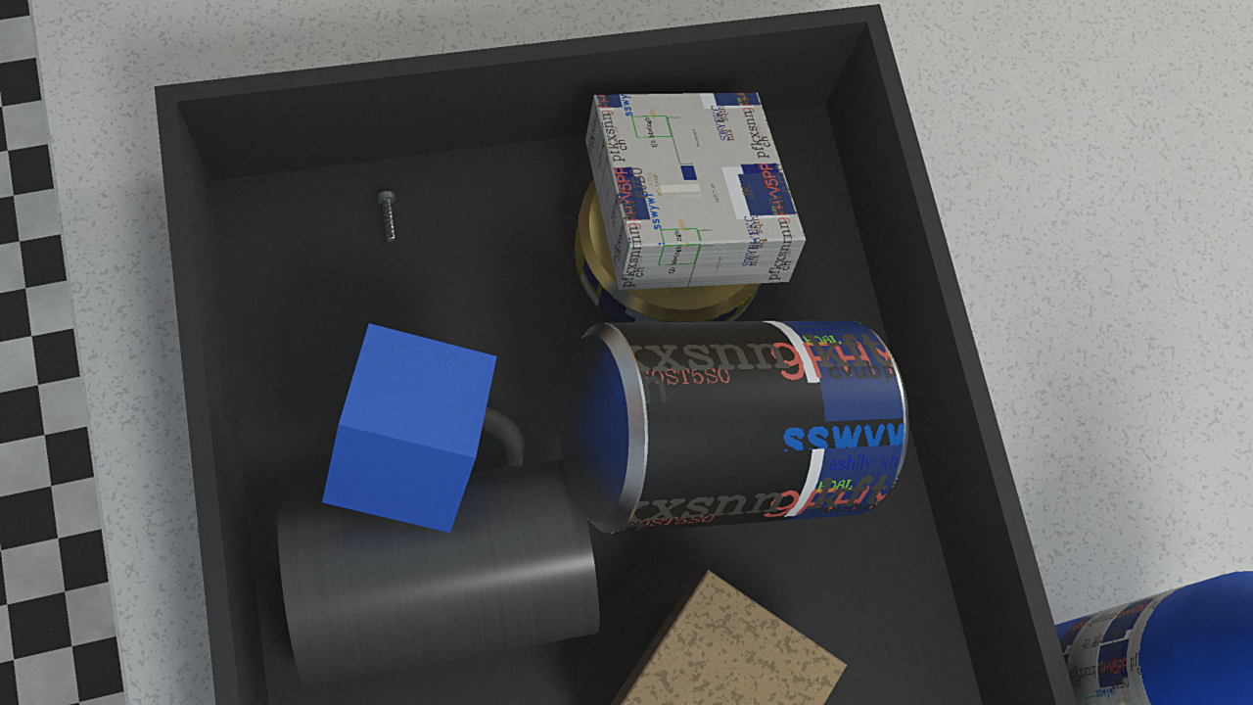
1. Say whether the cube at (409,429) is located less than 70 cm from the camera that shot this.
yes
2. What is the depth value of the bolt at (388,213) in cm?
59.4 cm
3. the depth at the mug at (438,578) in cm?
48.5 cm
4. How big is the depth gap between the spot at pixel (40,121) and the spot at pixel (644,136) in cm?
89.1 cm
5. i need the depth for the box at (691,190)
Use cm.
53.2 cm
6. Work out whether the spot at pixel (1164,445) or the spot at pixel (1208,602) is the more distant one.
the spot at pixel (1164,445)
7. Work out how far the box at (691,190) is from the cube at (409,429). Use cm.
15.4 cm
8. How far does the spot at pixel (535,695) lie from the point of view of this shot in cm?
54.2 cm
